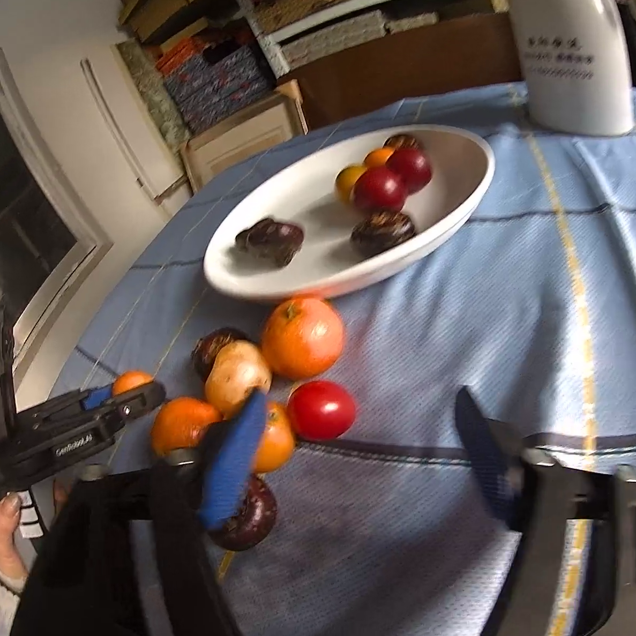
- If a laser pointer's dot moved from the red tomato-like fruit seen at (322, 411) to the white thermos jug on a screen displaying this picture, would it travel right or left?
= right
- Suppose the tomato seen at (274, 450) and the white thermos jug were shifted, keeping their distances from the camera, so it looked straight through both. Which would be in front, the tomato seen at (274, 450) or the white thermos jug?
= the tomato
- If the arm adds an item to the left end of the row formed by the white thermos jug and the red tomato-like fruit seen at (322, 411), which one does it go next to, the white thermos jug or the red tomato-like fruit seen at (322, 411)?
= the red tomato-like fruit
- If a cord tied at the lens exactly reached the tomato seen at (274, 450), would it be too short for the white thermos jug?
= yes
